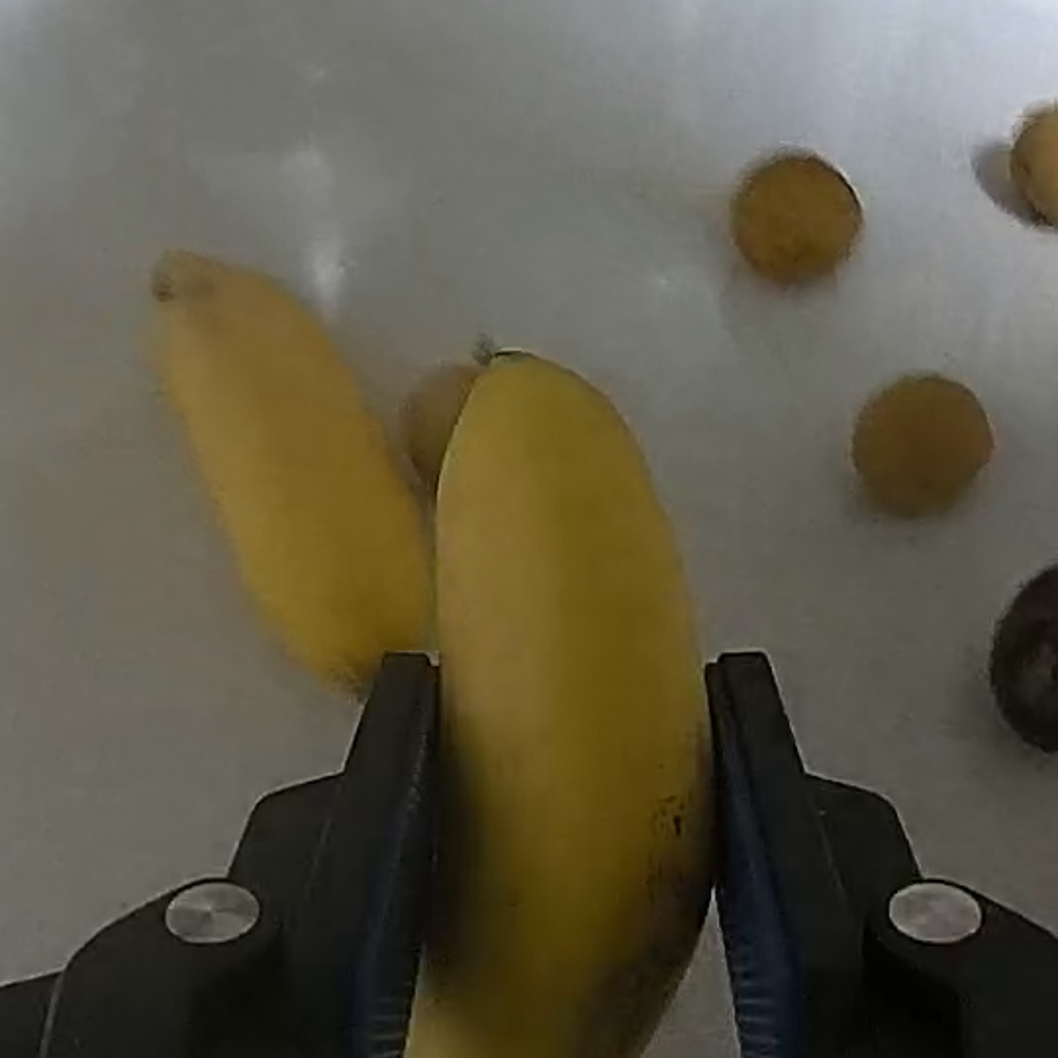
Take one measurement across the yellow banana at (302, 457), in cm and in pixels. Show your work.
True span ≈ 2.8 cm
Edges: (211, 497), (379, 425)
Span in the image = √((379 - 211)² + (497 - 425)²) = 183 px
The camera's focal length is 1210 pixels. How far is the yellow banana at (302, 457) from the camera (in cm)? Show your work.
Distance = focal length × true span / span in the image = 1210 × 2.8 / 183 = 18.5 cm
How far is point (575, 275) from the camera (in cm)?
24.0
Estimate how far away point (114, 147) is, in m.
0.27
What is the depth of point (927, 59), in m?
0.30
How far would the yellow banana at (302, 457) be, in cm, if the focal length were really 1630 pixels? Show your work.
Distance = focal length × true span / span in the image = 1630 × 2.8 / 183 = 24.9 cm
